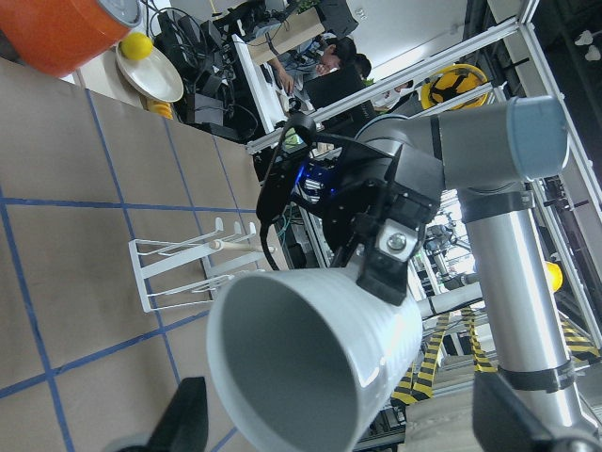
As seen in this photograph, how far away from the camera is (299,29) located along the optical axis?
217.8cm

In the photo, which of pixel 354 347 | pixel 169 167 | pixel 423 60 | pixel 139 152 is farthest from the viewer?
pixel 423 60

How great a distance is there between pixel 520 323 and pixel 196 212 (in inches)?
29.95

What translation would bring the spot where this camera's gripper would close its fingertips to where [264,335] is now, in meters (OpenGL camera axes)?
(-0.031, 0.006, -0.048)

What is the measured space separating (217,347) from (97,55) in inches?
31.85

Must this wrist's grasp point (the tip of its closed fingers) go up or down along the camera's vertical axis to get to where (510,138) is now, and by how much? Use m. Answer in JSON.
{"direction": "up", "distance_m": 0.134}

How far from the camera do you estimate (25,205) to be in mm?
612

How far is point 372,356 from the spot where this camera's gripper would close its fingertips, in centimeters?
1.6

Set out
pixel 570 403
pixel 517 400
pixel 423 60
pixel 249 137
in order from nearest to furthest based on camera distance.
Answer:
pixel 517 400 → pixel 570 403 → pixel 423 60 → pixel 249 137

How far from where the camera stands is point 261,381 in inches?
7.95

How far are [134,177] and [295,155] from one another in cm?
63.8

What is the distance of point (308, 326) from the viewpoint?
0.222 m

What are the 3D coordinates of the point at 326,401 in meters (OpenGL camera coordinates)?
(0.011, -0.080, -0.200)

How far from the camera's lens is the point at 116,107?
892 mm

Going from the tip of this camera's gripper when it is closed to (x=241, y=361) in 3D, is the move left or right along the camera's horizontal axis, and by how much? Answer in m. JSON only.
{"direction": "left", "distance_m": 0.041}

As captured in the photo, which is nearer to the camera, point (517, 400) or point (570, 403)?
point (517, 400)

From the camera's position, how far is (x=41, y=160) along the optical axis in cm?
66.7

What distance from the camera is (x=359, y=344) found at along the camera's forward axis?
6.28 inches

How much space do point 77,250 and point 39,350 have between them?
0.546 feet

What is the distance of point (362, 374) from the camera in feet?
0.505

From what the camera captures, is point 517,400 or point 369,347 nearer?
point 517,400

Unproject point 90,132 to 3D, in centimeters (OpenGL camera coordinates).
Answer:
(-38.7, 17.3, -79.2)

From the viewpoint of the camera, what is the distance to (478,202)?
0.497m

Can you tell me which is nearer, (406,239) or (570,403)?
(406,239)

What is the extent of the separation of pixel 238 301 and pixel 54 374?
499 millimetres

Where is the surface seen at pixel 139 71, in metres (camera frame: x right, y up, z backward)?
(-0.418, 0.399, -1.111)

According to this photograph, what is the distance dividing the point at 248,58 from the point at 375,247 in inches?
86.97
